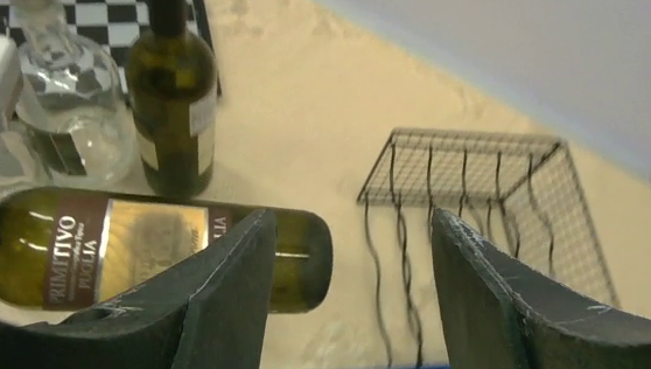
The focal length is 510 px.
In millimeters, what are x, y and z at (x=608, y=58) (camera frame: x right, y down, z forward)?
(380, -168, 646)

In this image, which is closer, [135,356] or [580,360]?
[580,360]

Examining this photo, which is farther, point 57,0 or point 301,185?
point 301,185

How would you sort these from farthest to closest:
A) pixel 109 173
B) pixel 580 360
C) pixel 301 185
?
pixel 301 185
pixel 109 173
pixel 580 360

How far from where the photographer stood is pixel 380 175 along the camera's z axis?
0.64m

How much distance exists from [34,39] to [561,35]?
0.60 m

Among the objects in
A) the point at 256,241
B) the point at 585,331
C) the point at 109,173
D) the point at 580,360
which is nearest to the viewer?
the point at 580,360

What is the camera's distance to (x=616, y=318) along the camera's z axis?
0.07 m

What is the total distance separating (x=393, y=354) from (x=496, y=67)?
44.4 centimetres

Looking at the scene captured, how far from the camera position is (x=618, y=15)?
0.60 m

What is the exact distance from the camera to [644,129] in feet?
2.29

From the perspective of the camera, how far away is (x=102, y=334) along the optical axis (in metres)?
0.07

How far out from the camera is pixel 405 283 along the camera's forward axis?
1.901 ft

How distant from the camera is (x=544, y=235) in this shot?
0.65 m

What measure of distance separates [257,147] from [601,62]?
473 mm

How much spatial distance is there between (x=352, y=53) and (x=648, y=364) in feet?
2.41

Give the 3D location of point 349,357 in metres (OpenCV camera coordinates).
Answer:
(0.026, 0.178, 0.530)

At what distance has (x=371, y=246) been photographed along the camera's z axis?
0.59m

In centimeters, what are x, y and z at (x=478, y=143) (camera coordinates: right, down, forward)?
(21.5, -5.8, 69.6)

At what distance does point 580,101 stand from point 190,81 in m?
0.57

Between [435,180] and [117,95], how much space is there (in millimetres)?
389

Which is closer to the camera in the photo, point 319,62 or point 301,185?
point 301,185

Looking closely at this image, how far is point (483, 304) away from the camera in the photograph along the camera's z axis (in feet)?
0.27
